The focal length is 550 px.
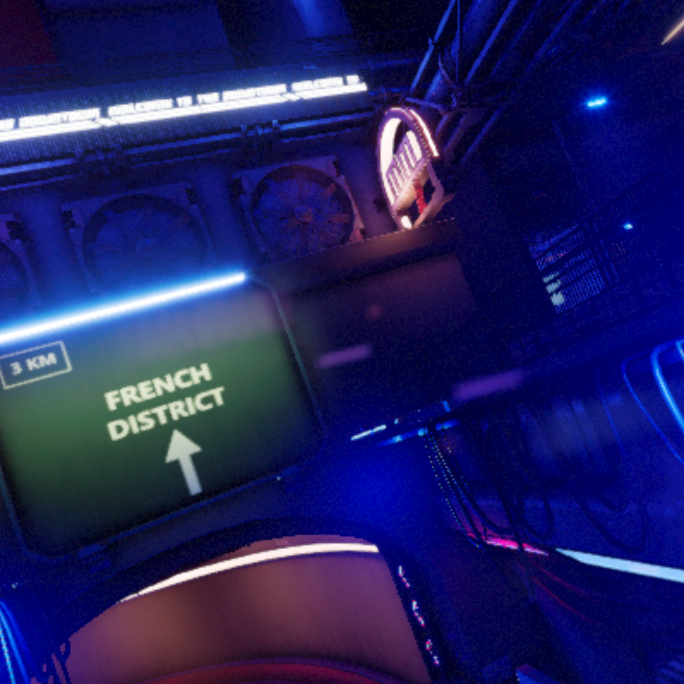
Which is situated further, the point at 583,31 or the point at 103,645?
the point at 103,645

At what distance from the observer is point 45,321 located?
47.4ft

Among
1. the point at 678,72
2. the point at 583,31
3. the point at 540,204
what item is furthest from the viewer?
the point at 540,204

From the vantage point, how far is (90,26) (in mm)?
29073

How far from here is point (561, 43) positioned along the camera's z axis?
2167 cm

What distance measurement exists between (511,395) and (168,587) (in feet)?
145

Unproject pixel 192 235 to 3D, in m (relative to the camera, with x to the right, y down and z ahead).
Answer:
(-4.96, -3.58, 19.82)

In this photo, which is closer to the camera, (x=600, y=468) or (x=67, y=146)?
(x=600, y=468)

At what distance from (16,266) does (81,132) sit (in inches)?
180

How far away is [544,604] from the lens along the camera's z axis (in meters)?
14.8

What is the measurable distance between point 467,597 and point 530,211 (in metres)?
21.5

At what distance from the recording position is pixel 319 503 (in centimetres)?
1577

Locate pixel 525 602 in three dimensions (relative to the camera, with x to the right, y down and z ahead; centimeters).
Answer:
(250, 354, 701)

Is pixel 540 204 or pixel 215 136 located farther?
pixel 540 204

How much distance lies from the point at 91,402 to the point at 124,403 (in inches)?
29.6

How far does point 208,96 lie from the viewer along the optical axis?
19137mm

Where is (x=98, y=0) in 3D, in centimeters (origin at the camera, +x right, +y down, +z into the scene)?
(-1132, -1616, 2864)

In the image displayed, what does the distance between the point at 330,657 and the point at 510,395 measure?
31.7 m

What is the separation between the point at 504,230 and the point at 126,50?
20968 mm

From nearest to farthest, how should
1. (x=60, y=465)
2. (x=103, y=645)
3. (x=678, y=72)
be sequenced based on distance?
(x=60, y=465) < (x=678, y=72) < (x=103, y=645)

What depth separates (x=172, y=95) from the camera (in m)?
18.9

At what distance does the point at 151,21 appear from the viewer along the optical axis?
2983 centimetres

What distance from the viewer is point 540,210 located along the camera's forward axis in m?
29.5
